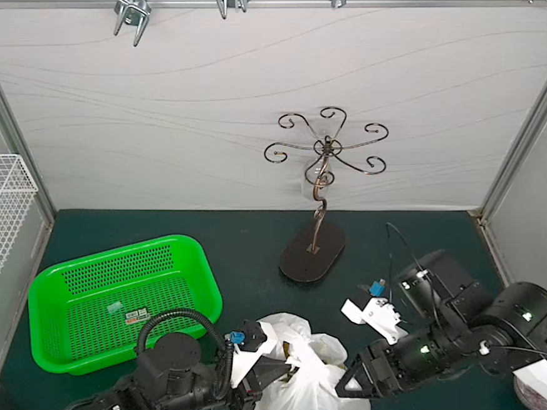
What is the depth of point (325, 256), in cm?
112.5
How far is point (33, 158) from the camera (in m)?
1.11
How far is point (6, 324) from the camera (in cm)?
103.7
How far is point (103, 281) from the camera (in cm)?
105.7
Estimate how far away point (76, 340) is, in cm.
99.1
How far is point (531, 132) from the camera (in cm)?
105.0
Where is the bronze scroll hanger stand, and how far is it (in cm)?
(314, 250), 113.1 cm
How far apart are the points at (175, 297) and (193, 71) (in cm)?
49.4
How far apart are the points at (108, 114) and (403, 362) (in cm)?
82.9
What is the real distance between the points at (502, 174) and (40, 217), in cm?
120.7
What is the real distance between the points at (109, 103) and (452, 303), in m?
0.84
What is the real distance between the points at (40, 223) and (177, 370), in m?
0.89
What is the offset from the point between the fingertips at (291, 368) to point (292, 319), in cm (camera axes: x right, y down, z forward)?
0.7, -6.5, 5.4
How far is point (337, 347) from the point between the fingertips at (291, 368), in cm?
9.4
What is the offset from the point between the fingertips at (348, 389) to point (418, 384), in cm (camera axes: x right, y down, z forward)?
7.3, -2.6, -6.8
